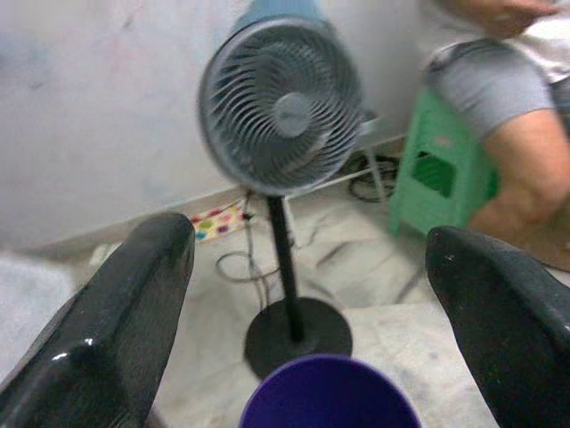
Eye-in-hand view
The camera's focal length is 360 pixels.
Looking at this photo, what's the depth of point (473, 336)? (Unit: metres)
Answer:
Approx. 0.08 m
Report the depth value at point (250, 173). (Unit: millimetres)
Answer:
Approx. 566 mm
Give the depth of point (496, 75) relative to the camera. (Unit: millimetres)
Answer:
Approx. 793 mm
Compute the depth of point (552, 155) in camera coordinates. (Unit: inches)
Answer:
Approx. 28 in
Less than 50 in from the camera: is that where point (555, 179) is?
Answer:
Yes
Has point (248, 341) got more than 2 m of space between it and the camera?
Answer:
No
